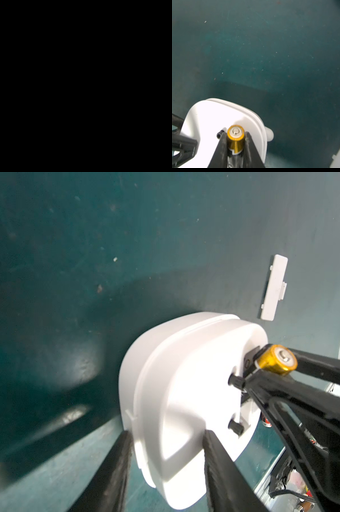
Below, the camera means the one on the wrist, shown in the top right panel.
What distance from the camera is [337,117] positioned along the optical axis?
137 millimetres

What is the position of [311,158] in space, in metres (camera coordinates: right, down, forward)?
(0.055, 0.074, 0.132)

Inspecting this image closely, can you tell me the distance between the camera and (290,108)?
14.1 cm

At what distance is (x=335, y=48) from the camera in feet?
0.50

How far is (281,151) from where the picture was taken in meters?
0.13

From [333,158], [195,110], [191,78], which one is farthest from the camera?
[191,78]

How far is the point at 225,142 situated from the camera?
2.93 inches

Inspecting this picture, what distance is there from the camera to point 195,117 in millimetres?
105

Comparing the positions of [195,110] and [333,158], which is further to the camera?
[333,158]

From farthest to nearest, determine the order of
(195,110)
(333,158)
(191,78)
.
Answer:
1. (191,78)
2. (333,158)
3. (195,110)

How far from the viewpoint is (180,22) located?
17.9cm

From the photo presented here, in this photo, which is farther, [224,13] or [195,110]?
[224,13]

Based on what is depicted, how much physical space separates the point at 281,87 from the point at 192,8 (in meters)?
0.21

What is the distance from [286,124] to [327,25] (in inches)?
4.97

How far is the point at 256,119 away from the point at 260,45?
10.0cm

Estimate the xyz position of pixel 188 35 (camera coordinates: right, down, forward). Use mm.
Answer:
(-124, -85, 172)

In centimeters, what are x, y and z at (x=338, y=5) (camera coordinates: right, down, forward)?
(10.2, -9.5, 16.0)

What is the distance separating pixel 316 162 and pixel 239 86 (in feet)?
0.37

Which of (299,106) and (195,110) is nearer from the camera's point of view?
(195,110)

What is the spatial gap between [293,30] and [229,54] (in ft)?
0.31

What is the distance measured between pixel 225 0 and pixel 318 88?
19.1 cm

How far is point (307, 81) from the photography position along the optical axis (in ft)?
0.48

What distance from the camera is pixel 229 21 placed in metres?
0.17
